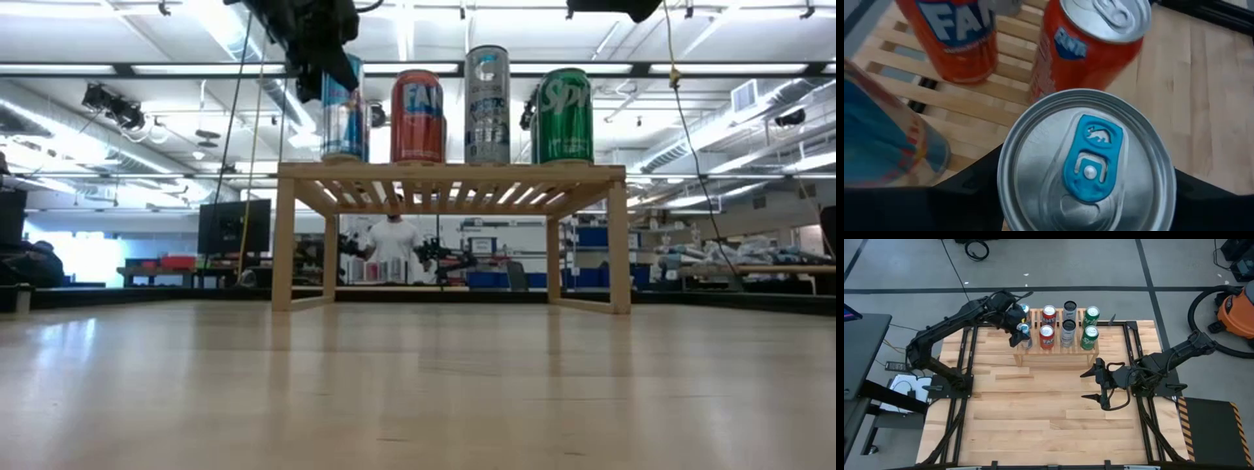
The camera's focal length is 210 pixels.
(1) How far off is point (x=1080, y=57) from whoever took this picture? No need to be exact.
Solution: I'd estimate 5 inches.
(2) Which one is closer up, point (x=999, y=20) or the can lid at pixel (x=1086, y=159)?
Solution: The can lid at pixel (x=1086, y=159), it seems.
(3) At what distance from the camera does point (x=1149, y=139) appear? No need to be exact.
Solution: Estimated at 3 inches.
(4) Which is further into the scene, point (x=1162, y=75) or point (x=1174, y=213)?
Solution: Looks like point (x=1162, y=75).
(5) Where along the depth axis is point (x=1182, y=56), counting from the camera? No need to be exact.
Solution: It's roughly 20 inches from the lens.
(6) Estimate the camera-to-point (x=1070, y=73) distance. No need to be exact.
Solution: Around 5 inches.
